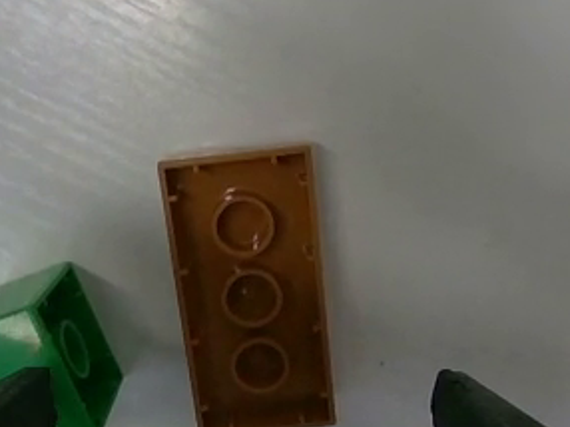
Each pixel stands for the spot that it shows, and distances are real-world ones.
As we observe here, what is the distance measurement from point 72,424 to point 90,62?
7.5cm

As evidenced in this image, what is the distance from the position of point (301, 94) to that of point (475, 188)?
44 millimetres

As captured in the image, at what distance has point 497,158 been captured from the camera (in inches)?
6.93

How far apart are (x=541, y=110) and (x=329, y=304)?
63mm

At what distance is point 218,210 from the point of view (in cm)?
16.8

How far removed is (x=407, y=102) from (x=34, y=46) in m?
0.080

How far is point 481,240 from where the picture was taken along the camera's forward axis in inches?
7.09

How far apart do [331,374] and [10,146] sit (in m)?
0.087

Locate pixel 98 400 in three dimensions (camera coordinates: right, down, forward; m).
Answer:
(-0.040, 0.040, 0.164)

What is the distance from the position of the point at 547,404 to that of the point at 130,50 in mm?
128

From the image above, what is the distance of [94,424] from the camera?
15.6cm

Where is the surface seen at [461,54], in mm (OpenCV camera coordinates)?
(37, -33, 171)

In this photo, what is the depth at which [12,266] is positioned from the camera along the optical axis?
177 millimetres

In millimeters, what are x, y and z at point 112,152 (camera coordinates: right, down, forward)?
(-38, -13, 172)

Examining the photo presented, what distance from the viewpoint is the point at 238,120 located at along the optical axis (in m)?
0.172

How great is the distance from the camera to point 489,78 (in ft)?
0.565

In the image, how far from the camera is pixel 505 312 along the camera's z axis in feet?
0.604

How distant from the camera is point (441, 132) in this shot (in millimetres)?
174
